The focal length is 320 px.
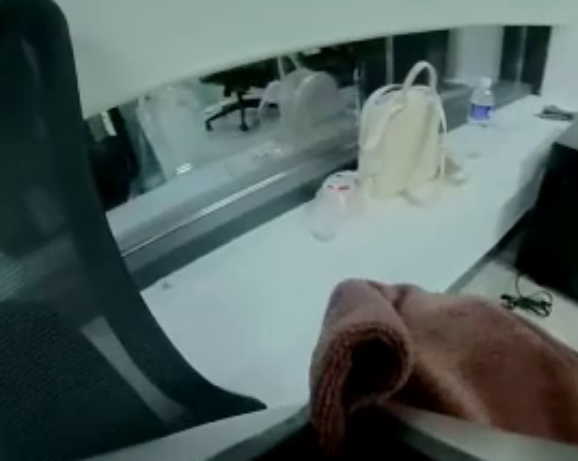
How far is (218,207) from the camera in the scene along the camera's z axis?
77.8 centimetres

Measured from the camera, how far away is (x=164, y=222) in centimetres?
77.3

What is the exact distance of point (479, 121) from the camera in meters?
0.790

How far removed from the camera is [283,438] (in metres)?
0.075

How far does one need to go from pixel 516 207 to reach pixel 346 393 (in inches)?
44.08

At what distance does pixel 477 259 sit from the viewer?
0.924 m

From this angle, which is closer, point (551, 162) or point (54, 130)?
point (54, 130)

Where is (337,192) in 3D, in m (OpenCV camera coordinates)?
(0.107, -0.085, 0.718)

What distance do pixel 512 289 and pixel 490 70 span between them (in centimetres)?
108.8

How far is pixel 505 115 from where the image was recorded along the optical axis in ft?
3.548

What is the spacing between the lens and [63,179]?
26.8 centimetres

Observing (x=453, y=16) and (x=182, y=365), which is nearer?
(x=182, y=365)

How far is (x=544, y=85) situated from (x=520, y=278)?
3.377 feet

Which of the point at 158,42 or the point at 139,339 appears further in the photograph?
the point at 158,42

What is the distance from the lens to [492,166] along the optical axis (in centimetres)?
80.9

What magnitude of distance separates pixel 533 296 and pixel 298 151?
2.907 feet

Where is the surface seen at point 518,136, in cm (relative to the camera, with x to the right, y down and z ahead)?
(77.3, -33.4, 93.0)
